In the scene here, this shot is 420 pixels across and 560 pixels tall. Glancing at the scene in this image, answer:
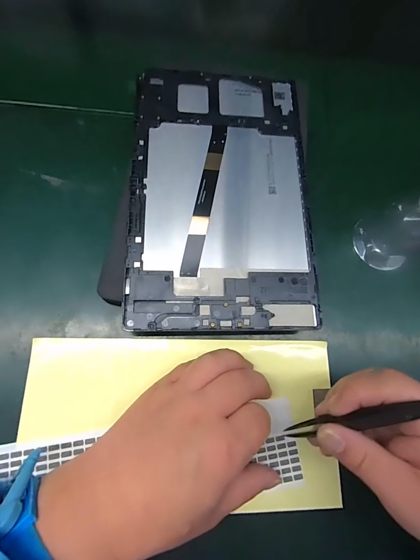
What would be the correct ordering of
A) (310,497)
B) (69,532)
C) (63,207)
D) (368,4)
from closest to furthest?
(69,532)
(310,497)
(63,207)
(368,4)

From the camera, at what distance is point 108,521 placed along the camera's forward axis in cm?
14.9

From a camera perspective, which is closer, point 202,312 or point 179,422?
point 179,422

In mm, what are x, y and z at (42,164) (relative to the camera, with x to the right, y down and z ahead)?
(-150, -104, 261)

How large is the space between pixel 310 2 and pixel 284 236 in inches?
31.14

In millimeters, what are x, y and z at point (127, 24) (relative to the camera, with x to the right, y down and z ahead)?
(-209, -647, 733)

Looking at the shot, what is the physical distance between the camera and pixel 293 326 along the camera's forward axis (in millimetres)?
222

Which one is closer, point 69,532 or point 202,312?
point 69,532

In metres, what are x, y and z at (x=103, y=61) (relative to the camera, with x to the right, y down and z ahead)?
(-0.286, -0.586, 0.778)

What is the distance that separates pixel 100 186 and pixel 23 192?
0.216 feet

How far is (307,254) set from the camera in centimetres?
24.0

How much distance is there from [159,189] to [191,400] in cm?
16.7

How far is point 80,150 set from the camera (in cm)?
26.8

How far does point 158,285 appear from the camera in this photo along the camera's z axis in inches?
8.54

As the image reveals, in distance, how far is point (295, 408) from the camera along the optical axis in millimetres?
236

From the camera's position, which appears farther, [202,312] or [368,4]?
[368,4]

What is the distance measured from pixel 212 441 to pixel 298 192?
202mm

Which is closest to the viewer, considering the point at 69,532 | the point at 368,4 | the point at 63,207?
the point at 69,532

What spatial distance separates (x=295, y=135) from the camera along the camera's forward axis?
264mm

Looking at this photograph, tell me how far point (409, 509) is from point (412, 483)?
15mm

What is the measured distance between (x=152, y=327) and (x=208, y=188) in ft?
0.40

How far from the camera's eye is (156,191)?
24.3 centimetres

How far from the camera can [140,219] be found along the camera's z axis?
0.758 ft
